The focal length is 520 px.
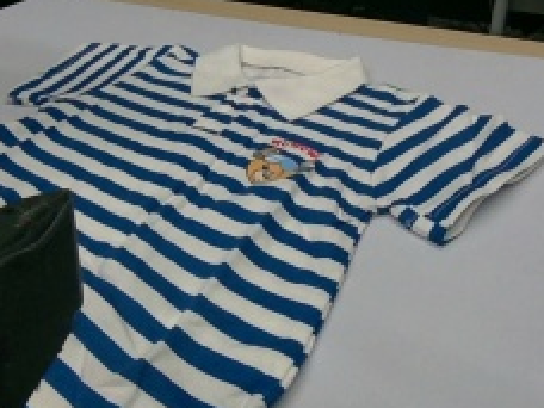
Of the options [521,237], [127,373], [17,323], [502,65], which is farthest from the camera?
[502,65]

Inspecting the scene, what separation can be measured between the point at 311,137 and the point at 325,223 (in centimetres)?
8.4

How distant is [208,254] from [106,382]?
0.244ft

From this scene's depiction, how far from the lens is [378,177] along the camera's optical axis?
0.943 feet

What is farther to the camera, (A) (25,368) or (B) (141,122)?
(B) (141,122)

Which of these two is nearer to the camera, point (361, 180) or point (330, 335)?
point (330, 335)

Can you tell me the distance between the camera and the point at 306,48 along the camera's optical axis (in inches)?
17.32

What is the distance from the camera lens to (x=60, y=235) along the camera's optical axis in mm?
77

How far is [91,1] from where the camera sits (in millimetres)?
586

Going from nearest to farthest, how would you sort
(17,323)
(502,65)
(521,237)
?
(17,323) < (521,237) < (502,65)

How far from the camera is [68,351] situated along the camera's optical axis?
0.208 metres

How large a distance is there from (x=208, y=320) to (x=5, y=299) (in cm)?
15.9

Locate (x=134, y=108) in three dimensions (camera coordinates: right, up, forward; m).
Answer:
(-0.099, 0.069, 0.374)

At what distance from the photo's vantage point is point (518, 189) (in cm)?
27.3

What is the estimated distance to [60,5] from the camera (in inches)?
22.90

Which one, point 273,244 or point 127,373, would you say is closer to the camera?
point 127,373

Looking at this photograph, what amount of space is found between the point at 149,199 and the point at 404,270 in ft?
0.465

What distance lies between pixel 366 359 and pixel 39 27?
1.617ft

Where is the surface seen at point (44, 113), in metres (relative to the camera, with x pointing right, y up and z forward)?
(-0.164, 0.065, 0.371)

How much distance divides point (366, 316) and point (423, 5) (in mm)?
1716

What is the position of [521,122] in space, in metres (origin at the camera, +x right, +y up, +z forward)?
(0.158, 0.051, 0.323)

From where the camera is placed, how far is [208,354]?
206 mm

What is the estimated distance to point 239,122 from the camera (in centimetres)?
34.5
